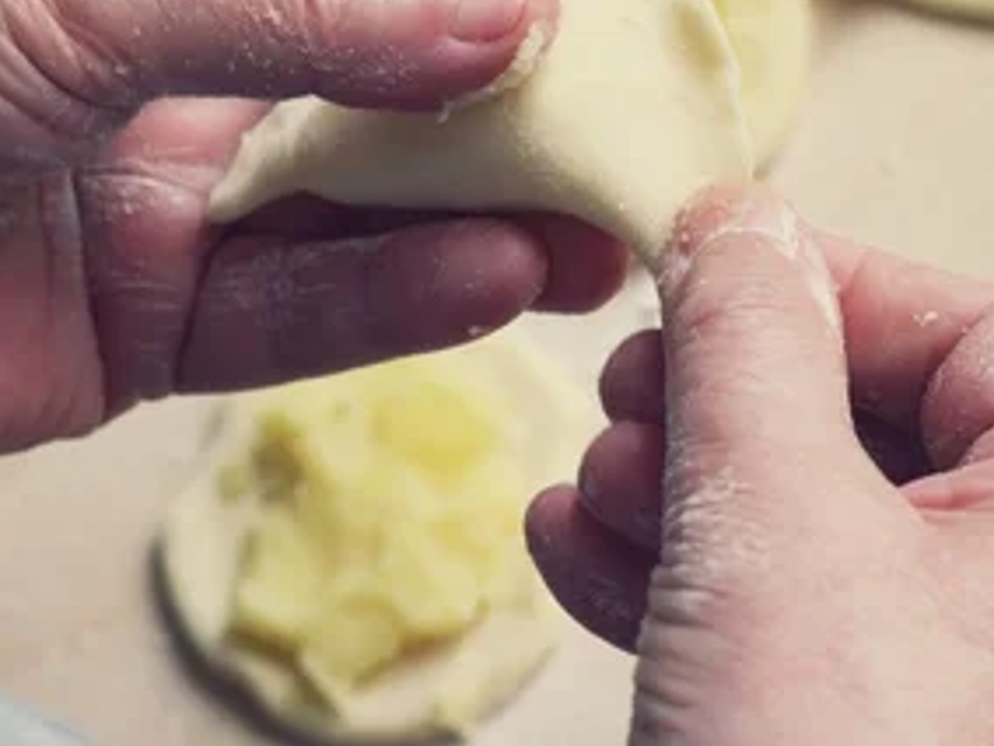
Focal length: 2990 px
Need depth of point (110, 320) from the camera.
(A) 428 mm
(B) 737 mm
A
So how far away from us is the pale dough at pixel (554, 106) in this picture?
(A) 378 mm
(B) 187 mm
A
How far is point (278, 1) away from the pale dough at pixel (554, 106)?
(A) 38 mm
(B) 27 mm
A
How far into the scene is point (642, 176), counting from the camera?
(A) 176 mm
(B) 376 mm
B
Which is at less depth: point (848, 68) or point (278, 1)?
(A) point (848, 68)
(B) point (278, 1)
B
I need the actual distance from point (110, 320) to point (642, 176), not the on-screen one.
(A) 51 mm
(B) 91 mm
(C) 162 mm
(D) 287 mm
B
